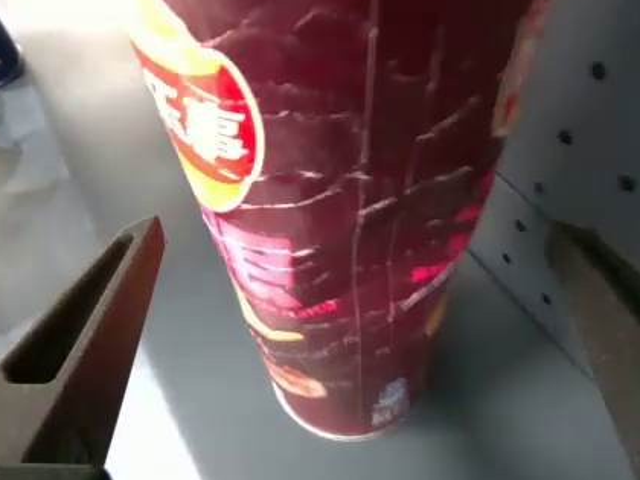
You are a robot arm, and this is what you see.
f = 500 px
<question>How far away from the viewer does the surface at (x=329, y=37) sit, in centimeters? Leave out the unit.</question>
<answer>6.1</answer>
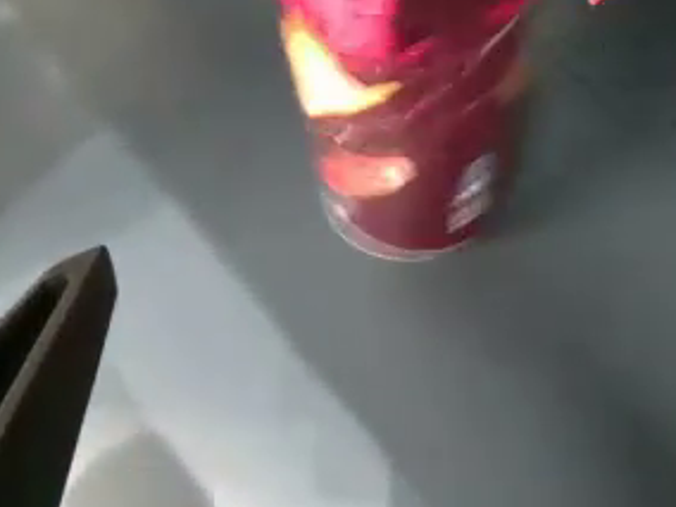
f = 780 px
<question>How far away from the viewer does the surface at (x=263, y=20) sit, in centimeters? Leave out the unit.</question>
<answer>34.6</answer>
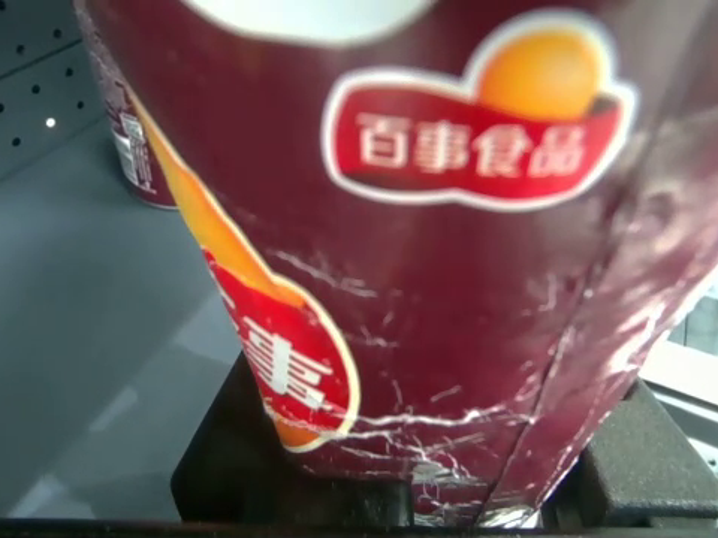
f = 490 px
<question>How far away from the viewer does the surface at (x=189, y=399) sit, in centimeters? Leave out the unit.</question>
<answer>22.4</answer>
